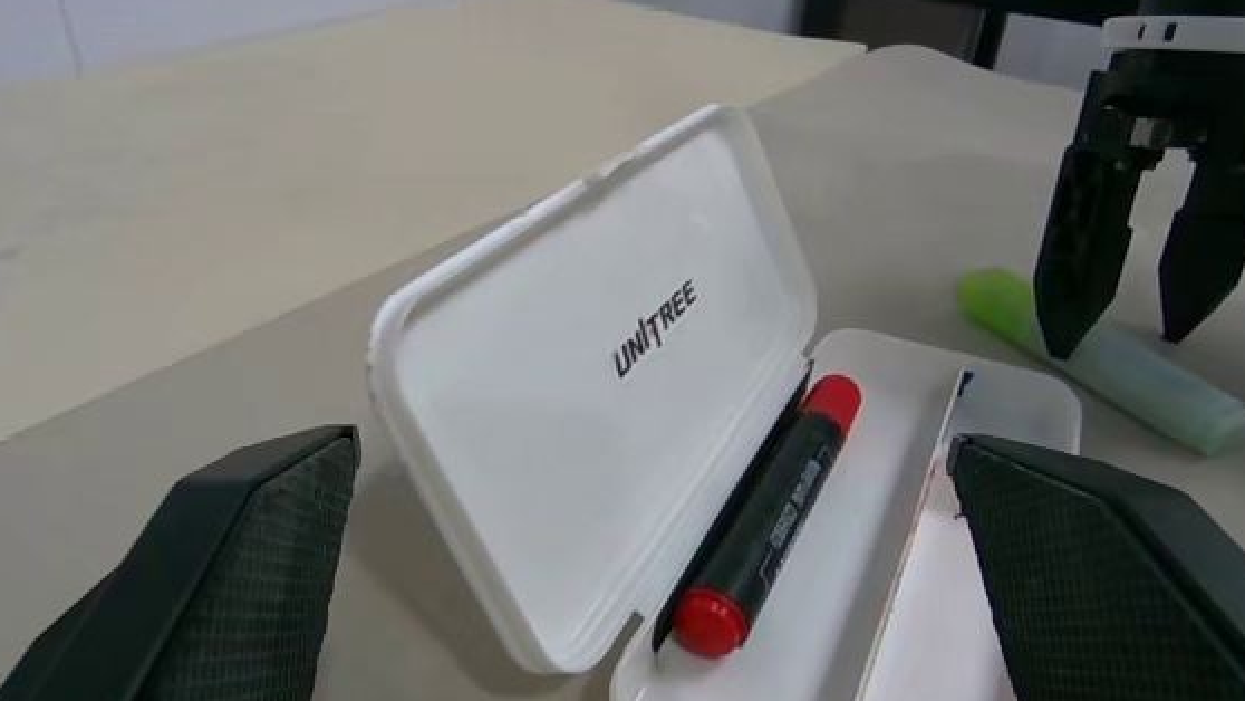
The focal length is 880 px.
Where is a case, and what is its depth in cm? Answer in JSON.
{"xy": [583, 378], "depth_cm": 18.9}
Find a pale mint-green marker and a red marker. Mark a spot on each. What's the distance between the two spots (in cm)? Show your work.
Pale mint-green marker: pixel (1127, 373), depth ≈ 27.7 cm
Red marker: pixel (717, 612), depth ≈ 17.6 cm
Gap in the image plane ≈ 15.3 cm
Depth gap = 27.7 - 17.6 = 10.1 cm
Distance = sqrt(gap in the image plane^2 + depth gap^2) = sqrt(15.3^2 + 10.1^2) = 18.3 cm
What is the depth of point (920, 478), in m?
0.239
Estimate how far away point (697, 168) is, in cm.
23.6
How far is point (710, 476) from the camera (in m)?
0.219
